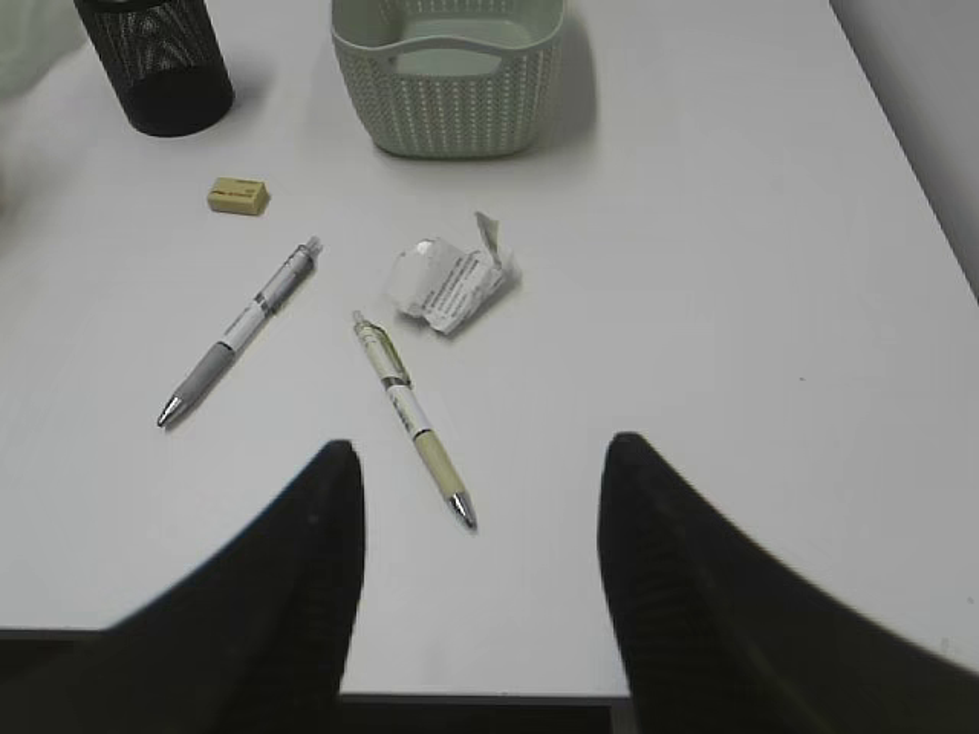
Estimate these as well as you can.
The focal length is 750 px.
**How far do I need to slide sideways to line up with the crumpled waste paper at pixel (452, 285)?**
left: 0.014m

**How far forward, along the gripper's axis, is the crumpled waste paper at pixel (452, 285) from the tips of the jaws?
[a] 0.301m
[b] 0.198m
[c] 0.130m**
[a] 0.301m

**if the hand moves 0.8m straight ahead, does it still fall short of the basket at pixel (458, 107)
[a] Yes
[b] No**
[b] No

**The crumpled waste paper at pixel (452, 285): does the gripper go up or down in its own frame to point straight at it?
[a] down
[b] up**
[a] down

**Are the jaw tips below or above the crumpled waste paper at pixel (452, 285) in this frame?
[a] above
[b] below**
[b] below

